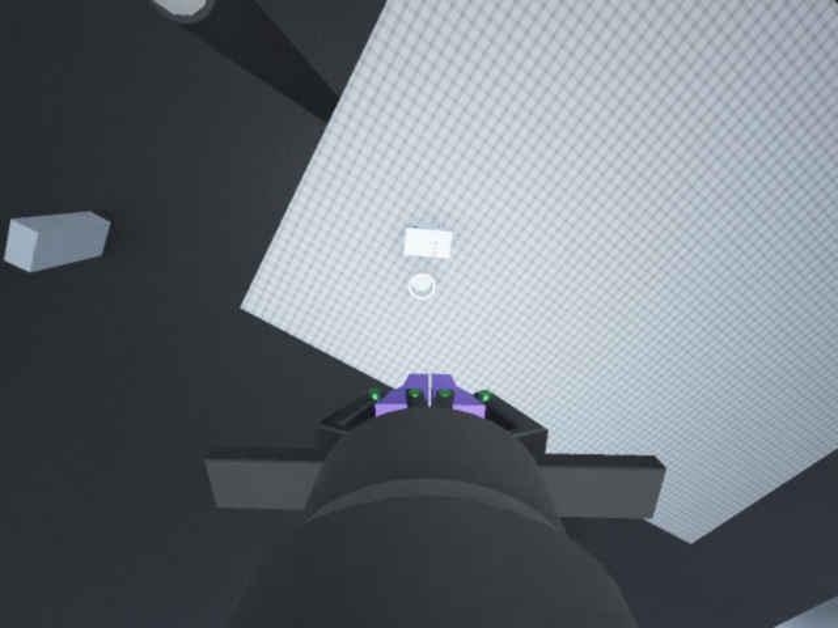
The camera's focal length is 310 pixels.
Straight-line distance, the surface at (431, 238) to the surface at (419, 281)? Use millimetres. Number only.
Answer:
116
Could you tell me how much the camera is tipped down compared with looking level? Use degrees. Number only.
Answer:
67
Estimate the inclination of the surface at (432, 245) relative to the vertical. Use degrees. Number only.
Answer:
90
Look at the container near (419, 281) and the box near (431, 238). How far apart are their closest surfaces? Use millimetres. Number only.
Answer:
38
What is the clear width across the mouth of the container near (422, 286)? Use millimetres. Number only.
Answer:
36
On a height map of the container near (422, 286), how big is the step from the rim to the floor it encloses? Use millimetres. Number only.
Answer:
30
